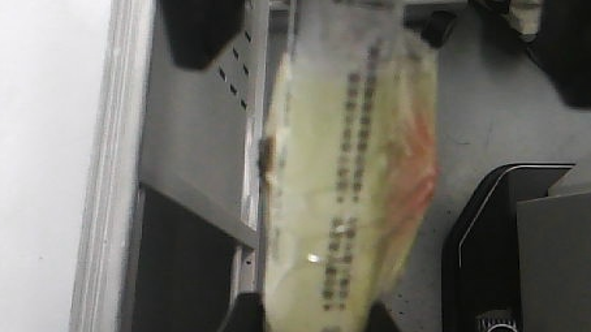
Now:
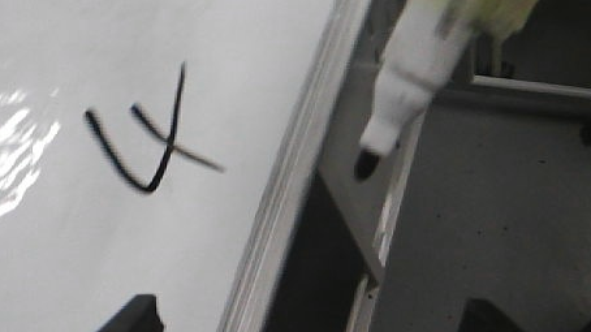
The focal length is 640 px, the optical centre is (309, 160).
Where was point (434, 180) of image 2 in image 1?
hidden
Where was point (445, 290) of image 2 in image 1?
hidden
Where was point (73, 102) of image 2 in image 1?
out of view
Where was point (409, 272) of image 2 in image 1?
hidden
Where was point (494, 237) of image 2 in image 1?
hidden
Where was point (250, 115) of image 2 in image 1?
[34, 191]
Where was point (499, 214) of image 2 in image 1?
hidden
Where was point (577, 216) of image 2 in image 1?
hidden
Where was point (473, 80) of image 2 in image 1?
hidden
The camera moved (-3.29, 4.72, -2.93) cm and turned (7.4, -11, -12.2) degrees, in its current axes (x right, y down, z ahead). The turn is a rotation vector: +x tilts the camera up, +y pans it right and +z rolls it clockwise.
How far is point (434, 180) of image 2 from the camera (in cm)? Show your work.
Same point in image 1: hidden, so can't triangulate
Depth by eye ≈ 118.4 cm
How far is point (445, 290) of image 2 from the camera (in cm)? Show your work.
Same point in image 1: hidden, so can't triangulate
Depth by eye ≈ 108.6 cm
